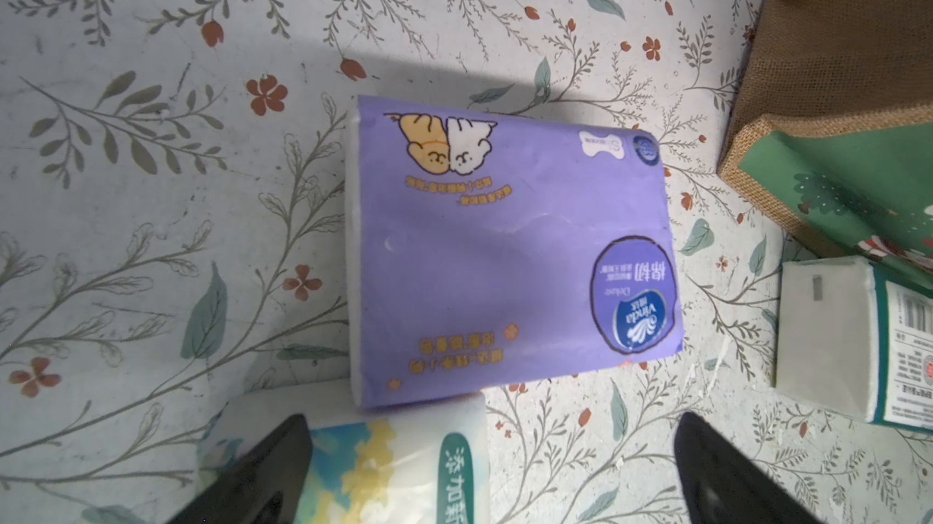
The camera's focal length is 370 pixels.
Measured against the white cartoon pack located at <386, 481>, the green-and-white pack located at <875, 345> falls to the right in the image.
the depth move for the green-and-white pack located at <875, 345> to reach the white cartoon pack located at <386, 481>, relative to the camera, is closer
